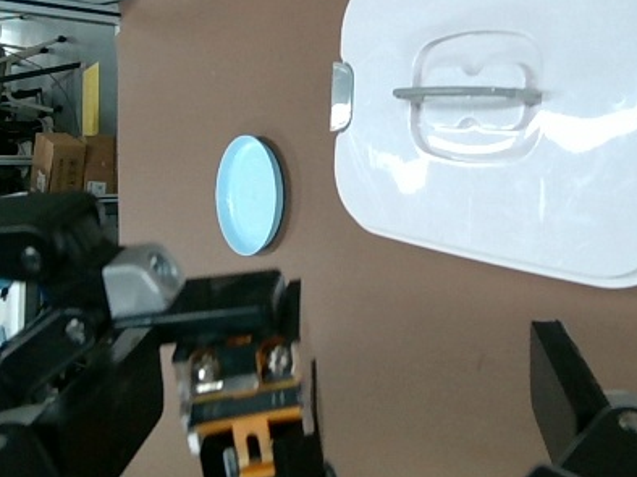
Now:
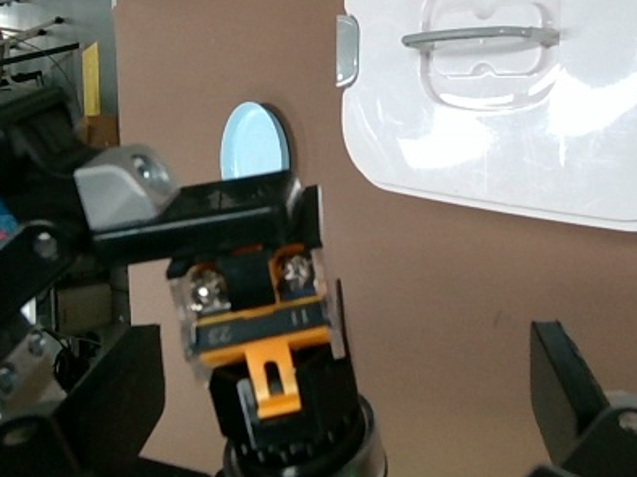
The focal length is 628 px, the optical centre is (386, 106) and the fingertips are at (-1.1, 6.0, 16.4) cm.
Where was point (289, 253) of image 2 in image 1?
[273, 344]
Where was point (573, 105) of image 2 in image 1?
[552, 164]
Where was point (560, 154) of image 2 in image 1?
[539, 210]
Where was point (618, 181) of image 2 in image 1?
[593, 239]
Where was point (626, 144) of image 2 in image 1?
[601, 204]
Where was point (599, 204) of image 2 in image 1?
[574, 259]
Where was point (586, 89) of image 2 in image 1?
[565, 149]
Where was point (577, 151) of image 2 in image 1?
[556, 207]
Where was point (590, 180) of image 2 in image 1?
[567, 236]
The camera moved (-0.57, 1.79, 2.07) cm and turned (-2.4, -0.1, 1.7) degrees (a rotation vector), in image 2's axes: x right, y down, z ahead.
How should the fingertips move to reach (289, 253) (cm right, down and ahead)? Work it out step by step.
In image 1: (273, 344)
Lens distortion: small
Corrected for the turn = (273, 344) rotated by (2.4, 0.1, -1.7) degrees = (282, 317)
Parallax in y = 317 − 253 = 64 px
Pixels from centre = 317 − 106 = 211 px
Depth = (focal length × move down − pixels from centre × move ahead) / parallax = (628 × 1.79 − 211 × 2.07) / 64 = (1124.12 − 436.77) / 64 = 687.35 / 64 = 10.7 cm
Right of the camera = (x − centre x) × depth / focal length = (289 − 386) × 10.7 / 628 = -1.7 cm
Down from the camera = (y − centre y) × depth / focal length = (253 − 106) × 10.7 / 628 = 2.5 cm
Offset = (right, down, depth) − fingertips = (-1.7, 2.5, 10.7) − (-1.1, 6.0, 16.4) = (-0.6, -3.5, -5.7) cm
Between the fingers? no
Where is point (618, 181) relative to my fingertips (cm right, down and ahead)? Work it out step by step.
In image 1: (593, 239)
Lens distortion: small
Corrected for the turn = (593, 239) rotated by (2.4, 0.1, -1.7) degrees = (596, 206)
Parallax in y = 206 − 181 = 25 px
Pixels from centre = 206 − 106 = 100 px
Depth = (focal length × move down − pixels from centre × move ahead) / parallax = (628 × 1.79 − 100 × 2.07) / 25 = (1124.12 − 207) / 25 = 917.12 / 25 = 36.7 cm
Right of the camera = (x − centre x) × depth / focal length = (618 − 386) × 36.7 / 628 = 13.6 cm
Down from the camera = (y − centre y) × depth / focal length = (181 − 106) × 36.7 / 628 = 4.4 cm
Offset = (right, down, depth) − fingertips = (13.6, 4.4, 36.7) − (-1.1, 6.0, 16.4) = (14.7, -1.6, 20.3) cm
Between the fingers? no
